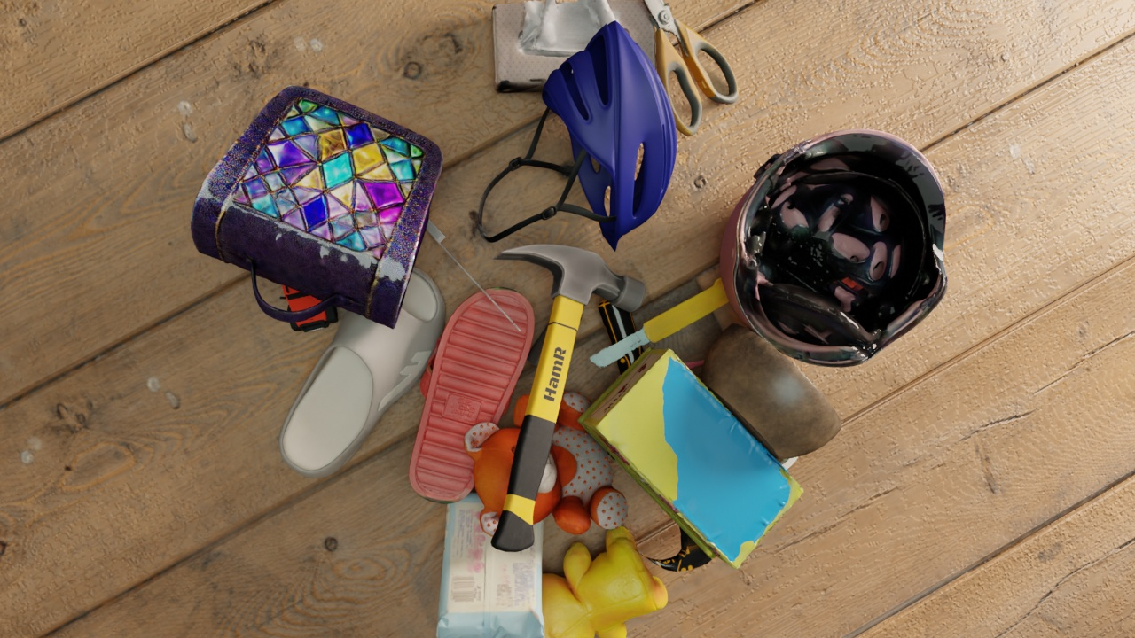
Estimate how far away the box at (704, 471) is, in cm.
87.4
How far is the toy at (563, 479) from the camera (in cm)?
87.9
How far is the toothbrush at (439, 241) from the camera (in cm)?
88.4
